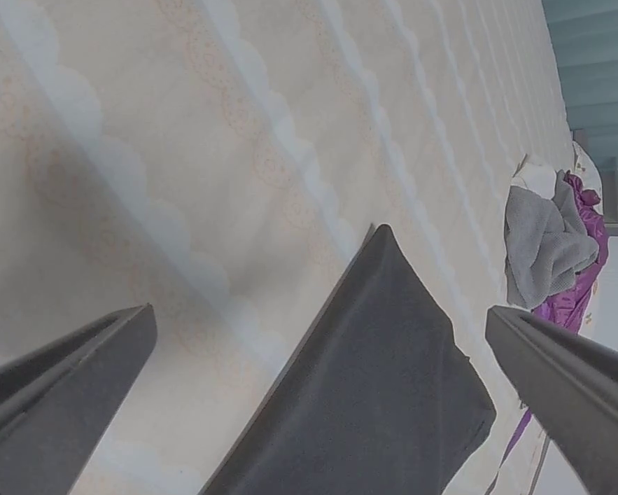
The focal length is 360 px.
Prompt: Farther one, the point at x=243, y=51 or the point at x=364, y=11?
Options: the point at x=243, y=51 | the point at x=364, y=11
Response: the point at x=364, y=11

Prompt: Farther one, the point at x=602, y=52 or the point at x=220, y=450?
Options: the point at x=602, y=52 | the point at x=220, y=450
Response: the point at x=602, y=52

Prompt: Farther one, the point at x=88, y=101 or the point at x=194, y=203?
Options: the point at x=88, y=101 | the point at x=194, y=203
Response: the point at x=194, y=203

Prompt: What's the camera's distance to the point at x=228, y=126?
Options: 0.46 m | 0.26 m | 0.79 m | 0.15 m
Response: 0.15 m

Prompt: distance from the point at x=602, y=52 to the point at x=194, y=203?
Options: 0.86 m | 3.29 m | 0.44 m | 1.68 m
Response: 1.68 m

